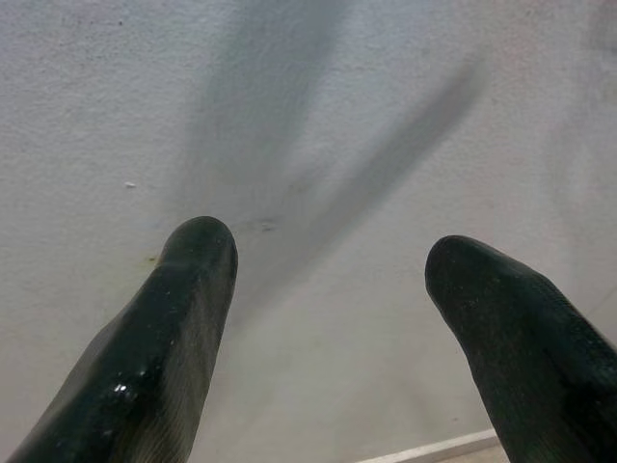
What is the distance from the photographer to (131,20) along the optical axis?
0.574 ft

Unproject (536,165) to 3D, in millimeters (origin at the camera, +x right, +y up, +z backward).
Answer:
(176, 50, -304)

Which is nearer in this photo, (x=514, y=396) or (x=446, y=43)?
(x=514, y=396)

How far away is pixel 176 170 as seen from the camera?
0.229m

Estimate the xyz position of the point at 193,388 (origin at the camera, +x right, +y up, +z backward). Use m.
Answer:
(-0.020, -0.027, -0.067)

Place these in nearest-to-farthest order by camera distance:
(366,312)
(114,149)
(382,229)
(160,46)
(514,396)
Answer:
(514,396), (160,46), (114,149), (382,229), (366,312)

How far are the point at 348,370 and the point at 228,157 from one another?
1.013 ft

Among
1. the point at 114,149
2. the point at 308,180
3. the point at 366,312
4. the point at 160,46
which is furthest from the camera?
the point at 366,312

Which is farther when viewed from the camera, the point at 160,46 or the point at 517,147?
the point at 517,147

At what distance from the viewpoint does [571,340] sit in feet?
0.199

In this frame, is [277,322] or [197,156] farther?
[277,322]

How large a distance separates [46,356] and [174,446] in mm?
310

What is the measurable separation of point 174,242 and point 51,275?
0.719 feet

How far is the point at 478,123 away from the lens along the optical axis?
26.4cm

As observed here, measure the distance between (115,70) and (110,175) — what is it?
2.35 inches

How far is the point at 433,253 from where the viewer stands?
0.106 metres

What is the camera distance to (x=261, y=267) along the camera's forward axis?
302 millimetres

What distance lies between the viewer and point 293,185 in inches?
10.19

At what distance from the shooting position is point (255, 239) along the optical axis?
0.281 meters

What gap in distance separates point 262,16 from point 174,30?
0.137 feet

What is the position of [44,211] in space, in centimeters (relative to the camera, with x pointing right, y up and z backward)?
(-15.4, 1.1, -22.5)

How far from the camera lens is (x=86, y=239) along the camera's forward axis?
0.801ft

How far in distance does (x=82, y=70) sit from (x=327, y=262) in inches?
8.17
